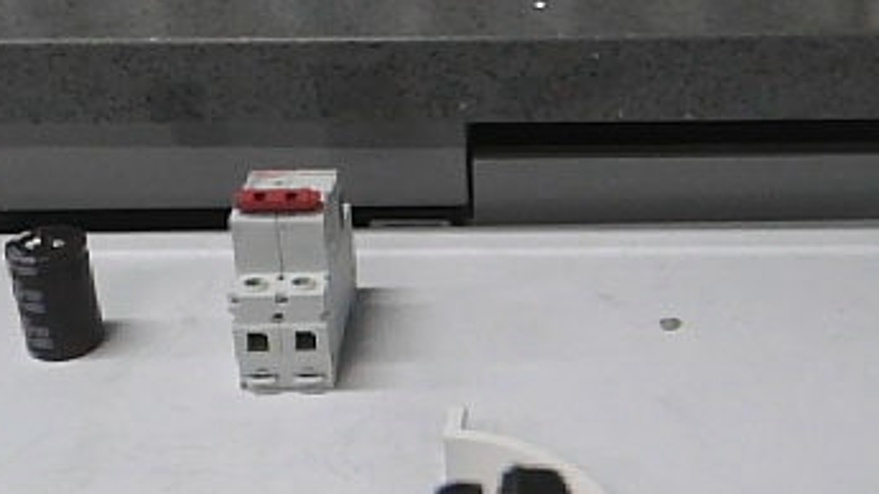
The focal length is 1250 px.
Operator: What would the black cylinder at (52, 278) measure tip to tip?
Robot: 52mm
